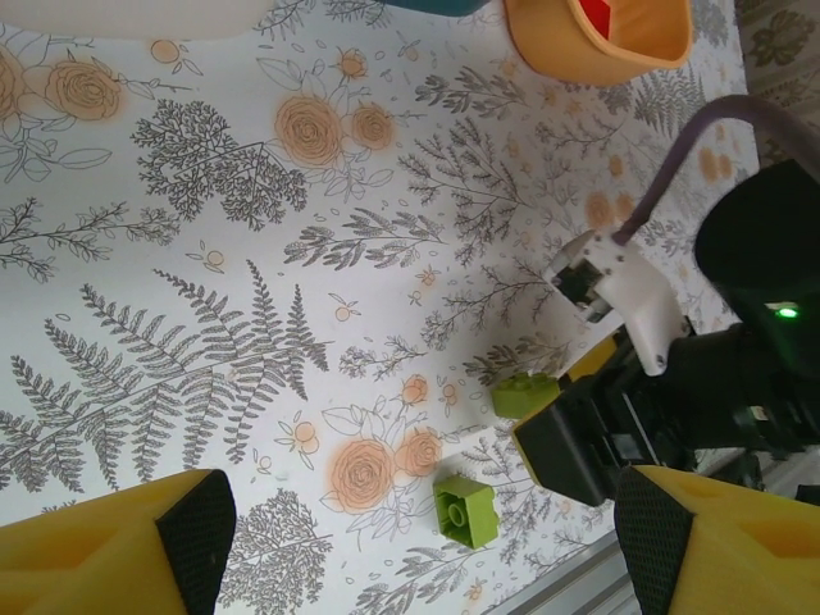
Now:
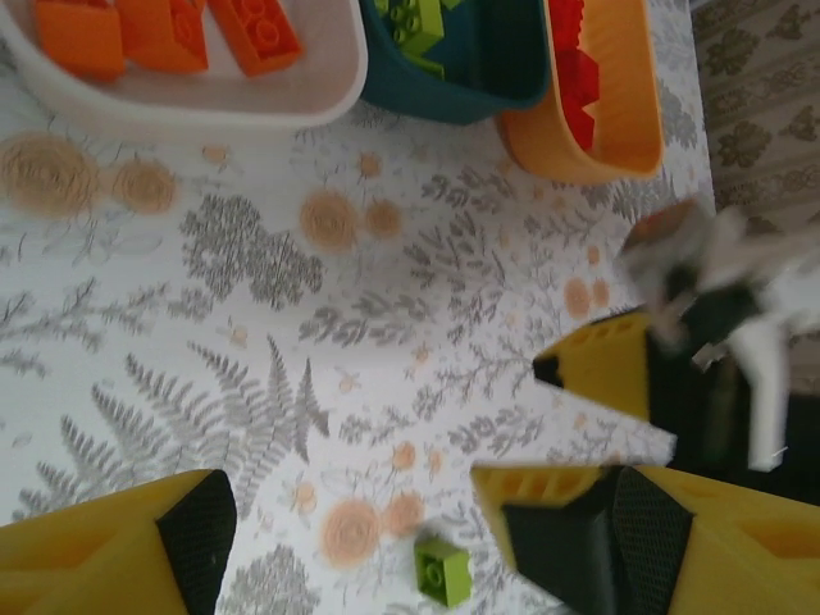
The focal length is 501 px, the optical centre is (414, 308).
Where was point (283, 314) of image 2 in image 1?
[264, 235]
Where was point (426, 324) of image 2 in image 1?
[430, 244]
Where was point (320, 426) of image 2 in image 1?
[317, 359]
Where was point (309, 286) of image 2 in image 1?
[292, 203]
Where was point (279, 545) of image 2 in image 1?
[281, 490]
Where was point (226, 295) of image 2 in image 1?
[194, 215]
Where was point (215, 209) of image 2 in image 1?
[173, 117]
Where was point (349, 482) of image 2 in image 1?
[354, 419]
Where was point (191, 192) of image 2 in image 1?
[141, 96]
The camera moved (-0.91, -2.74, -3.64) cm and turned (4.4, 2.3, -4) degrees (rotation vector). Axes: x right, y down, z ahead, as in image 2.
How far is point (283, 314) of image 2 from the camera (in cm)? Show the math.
Match in image 1: (264, 235)
Lens distortion: small
Without the rotation = (264, 235) rotated by (-4.4, -2.3, 4) degrees = (247, 262)
Disparity in y = 262 - 314 = -52 px
Pixels from centre = 262 - 308 = -46 px
Depth = (focal length * move down - pixels from centre * move ahead) / disparity = (501 * (-2.74) - (-46) * (-3.64)) / (-52) = (-1372.74 - 167.44) / (-52) = -1540.18 / (-52) = 29.6 cm
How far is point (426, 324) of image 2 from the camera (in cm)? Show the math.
Match in image 1: (430, 244)
Lens distortion: small
Without the rotation = (430, 244) rotated by (-4.4, -2.3, 4) degrees = (413, 283)
Disparity in y = 283 - 324 = -41 px
Pixels from centre = 283 - 308 = -25 px
Depth = (focal length * move down - pixels from centre * move ahead) / disparity = (501 * (-2.74) - (-25) * (-3.64)) / (-41) = (-1372.74 - 91) / (-41) = -1463.74 / (-41) = 35.7 cm
